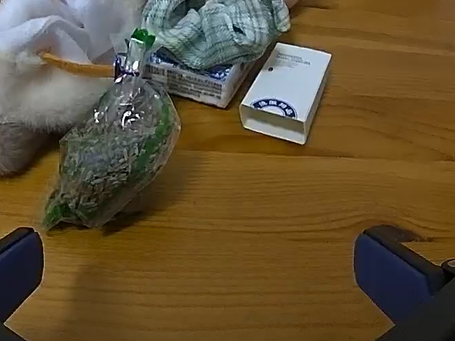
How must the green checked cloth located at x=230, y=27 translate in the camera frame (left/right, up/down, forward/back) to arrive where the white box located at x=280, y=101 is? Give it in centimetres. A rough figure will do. right by 2, down by 3, forward by 0
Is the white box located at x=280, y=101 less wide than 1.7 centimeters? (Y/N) N.
